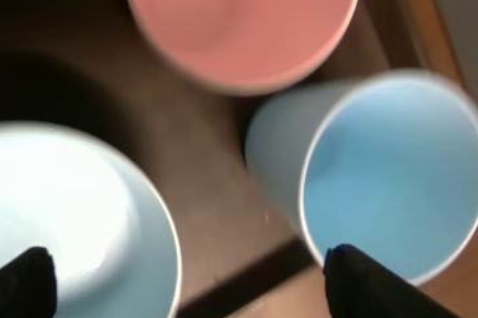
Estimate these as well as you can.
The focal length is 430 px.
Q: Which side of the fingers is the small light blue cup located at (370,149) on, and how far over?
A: 0.083 m to the right
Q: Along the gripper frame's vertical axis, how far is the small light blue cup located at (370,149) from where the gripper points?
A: 0.026 m down
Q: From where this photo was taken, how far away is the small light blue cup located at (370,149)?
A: 0.193 m
